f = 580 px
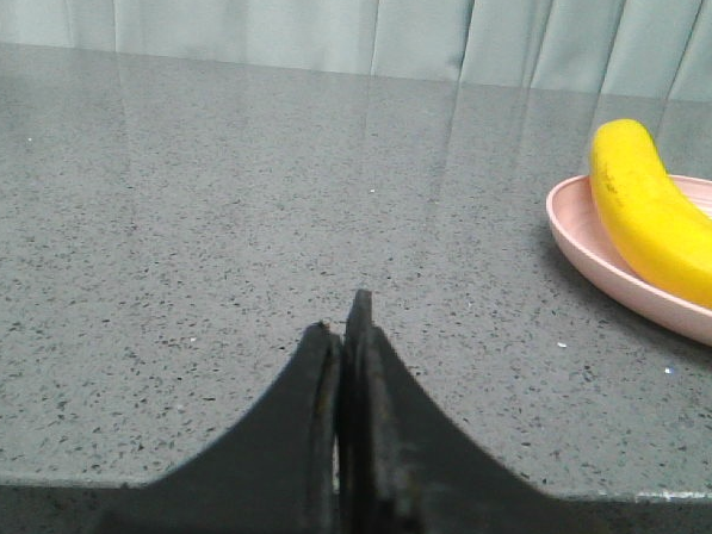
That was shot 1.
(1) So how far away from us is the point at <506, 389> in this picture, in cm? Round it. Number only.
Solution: 23
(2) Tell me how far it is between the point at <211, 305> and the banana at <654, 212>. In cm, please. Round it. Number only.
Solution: 22
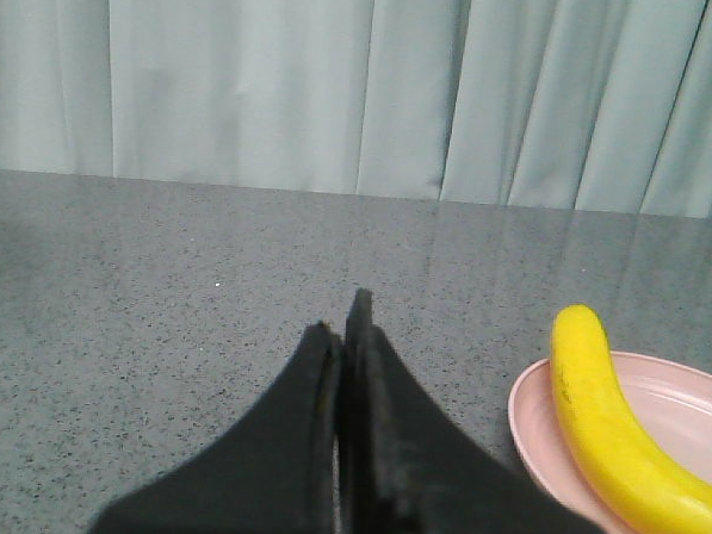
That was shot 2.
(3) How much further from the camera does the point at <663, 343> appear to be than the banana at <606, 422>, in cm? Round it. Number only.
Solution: 17
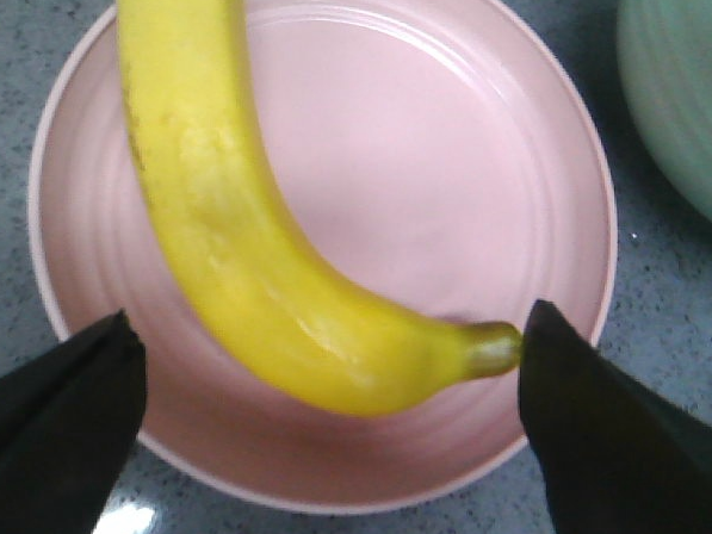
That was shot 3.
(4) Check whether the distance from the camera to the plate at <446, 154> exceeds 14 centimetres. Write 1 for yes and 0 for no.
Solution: 1
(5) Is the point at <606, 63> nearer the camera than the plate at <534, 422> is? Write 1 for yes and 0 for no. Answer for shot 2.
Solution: 0
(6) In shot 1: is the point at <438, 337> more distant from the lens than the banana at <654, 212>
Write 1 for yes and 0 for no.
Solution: 0
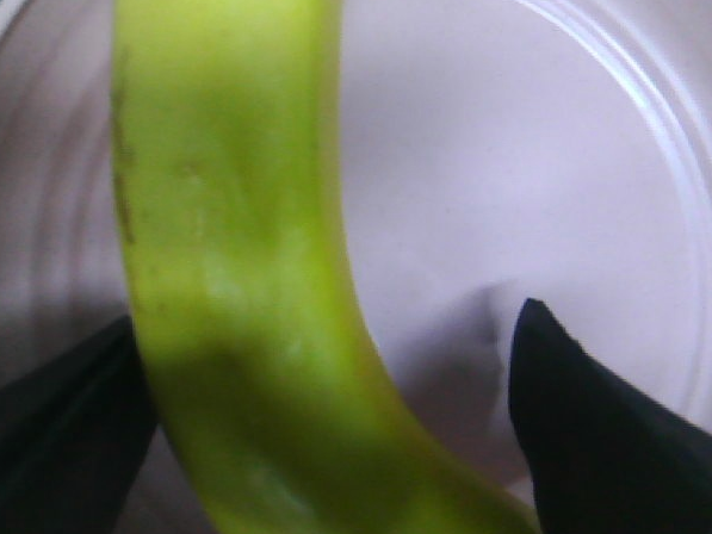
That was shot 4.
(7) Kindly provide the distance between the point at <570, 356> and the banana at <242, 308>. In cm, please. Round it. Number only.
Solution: 5
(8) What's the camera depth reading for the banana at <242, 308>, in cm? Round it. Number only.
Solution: 8
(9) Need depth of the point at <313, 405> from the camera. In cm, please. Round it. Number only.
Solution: 9
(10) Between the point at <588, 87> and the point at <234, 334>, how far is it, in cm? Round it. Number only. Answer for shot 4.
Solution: 11
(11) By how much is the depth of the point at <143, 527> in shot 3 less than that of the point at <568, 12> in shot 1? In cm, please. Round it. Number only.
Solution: 54
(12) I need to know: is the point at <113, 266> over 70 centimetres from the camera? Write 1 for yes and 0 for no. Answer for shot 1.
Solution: 0
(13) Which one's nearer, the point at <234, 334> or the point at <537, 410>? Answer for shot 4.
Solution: point at <234, 334>
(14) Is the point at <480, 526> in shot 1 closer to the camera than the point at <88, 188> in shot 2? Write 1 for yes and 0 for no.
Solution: 1
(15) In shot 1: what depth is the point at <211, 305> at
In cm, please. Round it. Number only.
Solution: 26
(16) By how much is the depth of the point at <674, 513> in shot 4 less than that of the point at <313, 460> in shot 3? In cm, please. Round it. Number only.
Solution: 11
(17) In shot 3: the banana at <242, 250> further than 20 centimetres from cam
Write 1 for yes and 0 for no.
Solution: 0
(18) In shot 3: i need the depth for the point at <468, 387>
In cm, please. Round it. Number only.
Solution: 21
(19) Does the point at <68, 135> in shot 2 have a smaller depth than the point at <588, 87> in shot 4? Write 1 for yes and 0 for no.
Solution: 0
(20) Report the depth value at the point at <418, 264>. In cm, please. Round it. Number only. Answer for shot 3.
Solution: 21
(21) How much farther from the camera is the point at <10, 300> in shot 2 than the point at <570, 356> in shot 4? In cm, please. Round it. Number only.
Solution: 37
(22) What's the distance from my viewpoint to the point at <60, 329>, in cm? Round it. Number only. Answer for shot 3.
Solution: 16
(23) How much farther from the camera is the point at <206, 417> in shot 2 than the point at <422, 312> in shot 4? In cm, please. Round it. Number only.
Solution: 23
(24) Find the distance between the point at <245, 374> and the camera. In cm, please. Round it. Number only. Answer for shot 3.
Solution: 19
